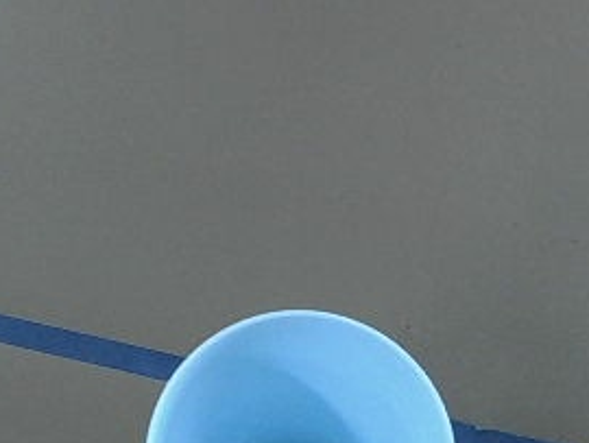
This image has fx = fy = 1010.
Distance from the spot at <511, 29> to the spot at <101, 321> (centimetres)? A rough figure will do.
about 20 centimeters
Depth check: is the spot at <511, 29> in front of the spot at <101, 321> from the camera's point of view? Answer yes or no.
no
If I'm looking through this camera, how far away is the spot at <42, 149> (centimetres)? A rough figure will do.
about 39 centimeters
